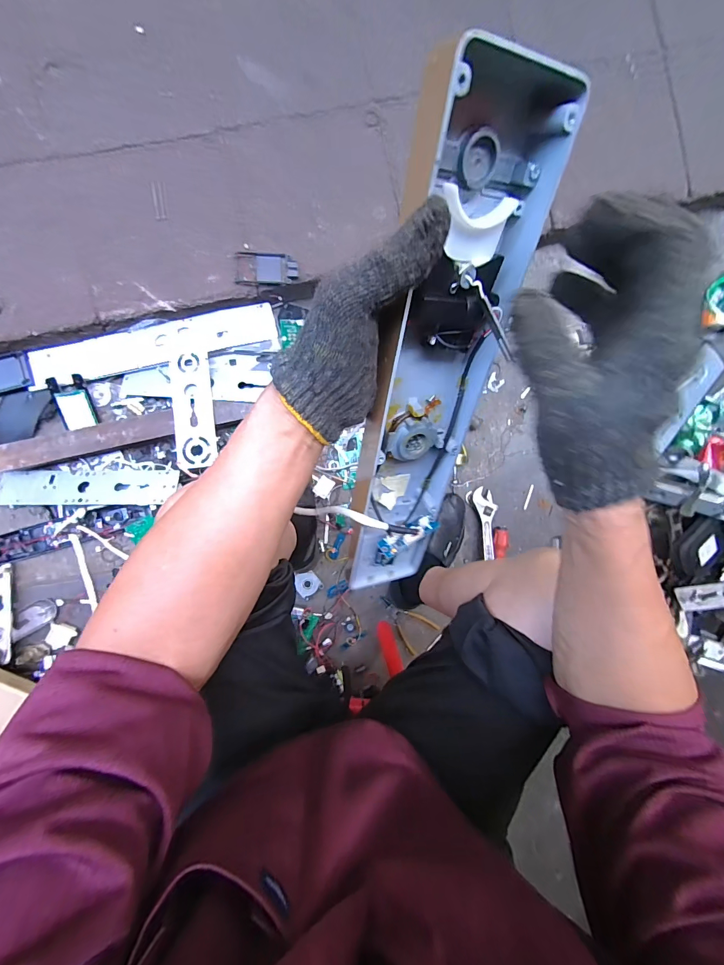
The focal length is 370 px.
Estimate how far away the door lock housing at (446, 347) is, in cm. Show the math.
Edge pixels: (531, 51), (351, 588)
Real span: about 42.4 cm
Apparent span = sqrt((531 - 351)^2 + (588 - 51)^2) = 566 px
Distance from the camera = focal length * real span / apparent span = 370 * 42.4 / 566 = 27.7 cm
